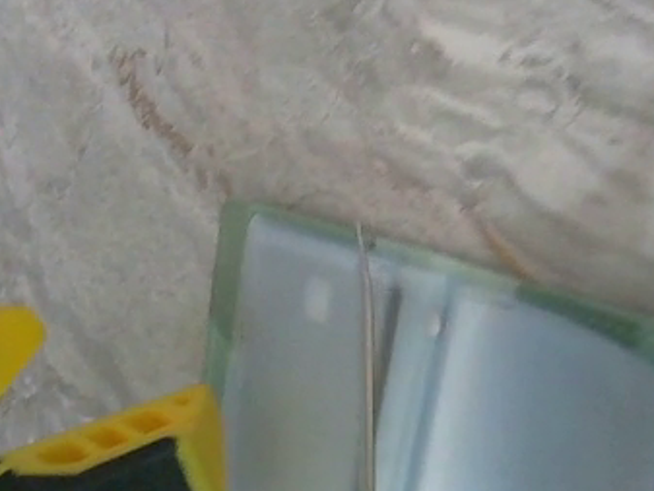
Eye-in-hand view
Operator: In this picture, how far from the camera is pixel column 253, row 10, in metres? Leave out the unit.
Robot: 0.241
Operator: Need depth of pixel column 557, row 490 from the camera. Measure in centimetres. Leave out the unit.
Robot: 15.7
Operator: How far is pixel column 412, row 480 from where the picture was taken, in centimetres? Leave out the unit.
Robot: 18.6
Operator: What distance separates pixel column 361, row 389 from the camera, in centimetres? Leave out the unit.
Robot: 20.0
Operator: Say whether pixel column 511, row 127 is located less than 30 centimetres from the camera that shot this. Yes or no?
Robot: Yes
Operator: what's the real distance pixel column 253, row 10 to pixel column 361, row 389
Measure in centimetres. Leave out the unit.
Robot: 12.2
